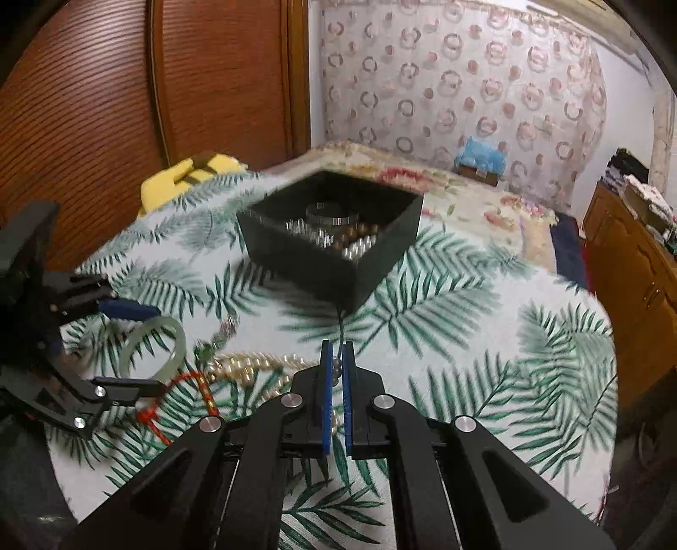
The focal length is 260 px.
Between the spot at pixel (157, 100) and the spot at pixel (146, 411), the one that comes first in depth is the spot at pixel (146, 411).
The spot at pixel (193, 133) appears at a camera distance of 770 mm.
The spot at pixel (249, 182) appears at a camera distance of 404 mm.
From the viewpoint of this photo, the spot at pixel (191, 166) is 636 mm away.
